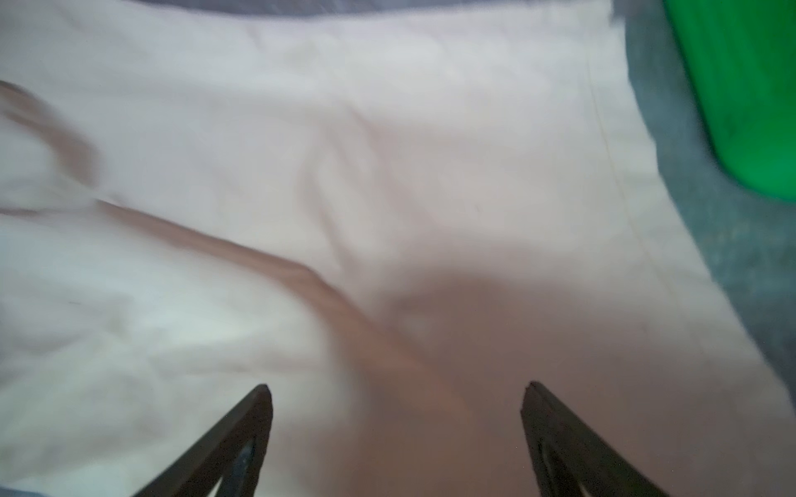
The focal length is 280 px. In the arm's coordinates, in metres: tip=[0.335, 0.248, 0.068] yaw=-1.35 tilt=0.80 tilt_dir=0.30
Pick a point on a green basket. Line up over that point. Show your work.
Green basket: pixel (709, 23)
Where the gripper would land: (398, 379)
Gap right in the picture ≈ 0.207 m
Gap up in the picture ≈ 0.202 m
Picture right, in the arm's axes = (cos(yaw), sin(yaw)) = (cos(-1.35), sin(-1.35)) = (0.219, -0.976)
Picture up, in the arm's axes = (-sin(yaw), cos(yaw)) = (0.976, 0.219)
Move = gap right × picture right + gap up × picture up = 0.207 × (0.219, -0.976) + 0.202 × (0.976, 0.219) = (0.242, -0.158) m
Goal = tip + move = (0.335, 0.248) + (0.242, -0.158) = (0.577, 0.090) m
Length of the move = √(0.242² + (-0.158)²) = 0.289 m
Lined up before moving (within 0.02 m)? 0.289 ≥ 0.02, so no
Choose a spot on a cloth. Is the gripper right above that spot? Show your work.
Cloth: pixel (427, 154)
Where the gripper would land: (398, 379)
Gap right in the picture ≈ 0.021 m
Gap up in the picture ≈ 0.130 m
Picture right, in the arm's axes = (cos(yaw), sin(yaw)) = (cos(-1.35), sin(-1.35)) = (0.219, -0.976)
Picture up, in the arm's axes = (-sin(yaw), cos(yaw)) = (0.976, 0.219)
Move = gap right × picture right + gap up × picture up = 0.021 × (0.219, -0.976) + 0.130 × (0.976, 0.219) = (0.131, 0.008) m
Goal = tip + move = (0.335, 0.248) + (0.131, 0.008) = (0.466, 0.256) m
Length of the move = √(0.131² + 0.008²) = 0.131 m
Lined up (within 0.02 m)? 0.131 ≥ 0.02, so no
